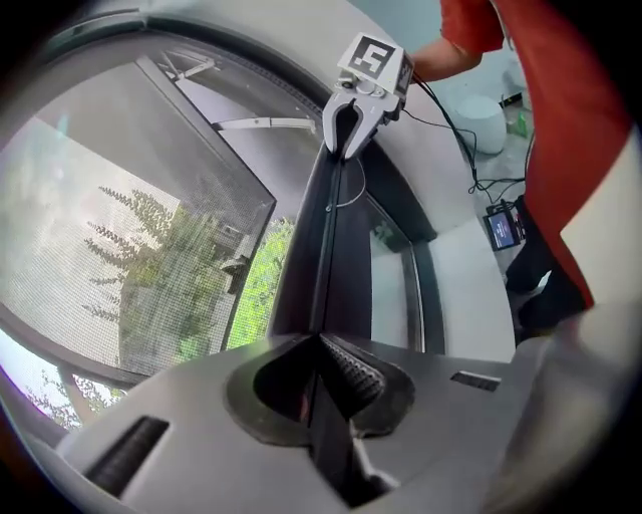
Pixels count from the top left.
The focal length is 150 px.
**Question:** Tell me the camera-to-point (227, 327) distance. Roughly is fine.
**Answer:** 35 cm.

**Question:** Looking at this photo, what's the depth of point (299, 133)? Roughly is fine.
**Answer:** 37 cm.

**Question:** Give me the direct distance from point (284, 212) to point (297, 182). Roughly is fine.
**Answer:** 18 cm.

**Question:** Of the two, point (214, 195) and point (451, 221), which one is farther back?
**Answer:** Point (451, 221).

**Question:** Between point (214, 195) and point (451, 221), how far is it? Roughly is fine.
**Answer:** 98 cm.

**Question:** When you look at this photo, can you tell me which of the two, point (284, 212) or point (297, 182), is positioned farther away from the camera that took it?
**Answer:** Point (284, 212).

